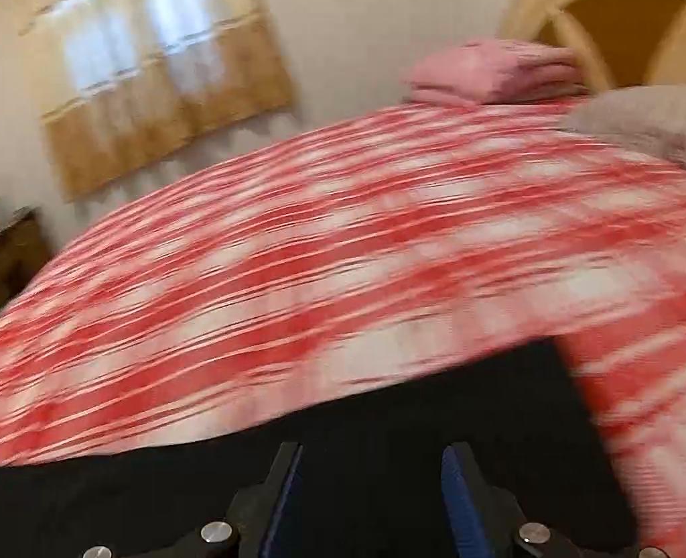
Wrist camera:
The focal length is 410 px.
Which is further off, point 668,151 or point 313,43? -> point 313,43
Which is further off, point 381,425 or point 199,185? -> point 199,185
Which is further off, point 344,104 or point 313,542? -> point 344,104
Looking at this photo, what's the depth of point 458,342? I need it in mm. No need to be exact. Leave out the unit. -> 253
